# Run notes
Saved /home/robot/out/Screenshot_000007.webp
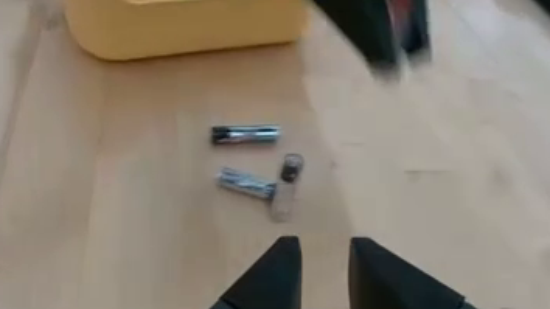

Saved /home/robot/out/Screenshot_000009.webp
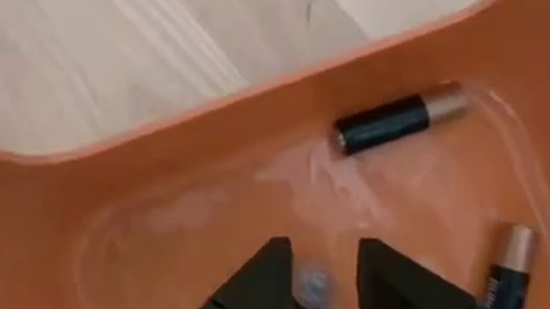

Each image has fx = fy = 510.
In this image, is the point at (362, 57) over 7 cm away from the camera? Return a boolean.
True
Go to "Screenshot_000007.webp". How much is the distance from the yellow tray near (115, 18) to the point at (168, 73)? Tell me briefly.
Around 5.1 cm, point to point.
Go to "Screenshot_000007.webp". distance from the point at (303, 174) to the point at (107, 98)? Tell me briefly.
Roughly 13.4 cm.
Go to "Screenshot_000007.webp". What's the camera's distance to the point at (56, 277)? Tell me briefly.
Estimated at 22.5 cm.
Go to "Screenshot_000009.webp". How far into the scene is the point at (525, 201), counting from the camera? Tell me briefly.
Looks like 18.8 cm.
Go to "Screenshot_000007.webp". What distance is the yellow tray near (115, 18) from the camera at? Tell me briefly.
Looks like 31.5 cm.
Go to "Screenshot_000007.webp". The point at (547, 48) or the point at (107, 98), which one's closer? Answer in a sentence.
The point at (107, 98) is closer.
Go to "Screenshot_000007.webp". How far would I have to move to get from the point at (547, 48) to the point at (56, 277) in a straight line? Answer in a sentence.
I'd say 45.5 cm.
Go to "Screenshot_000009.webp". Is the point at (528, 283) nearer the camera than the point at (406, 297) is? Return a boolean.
False
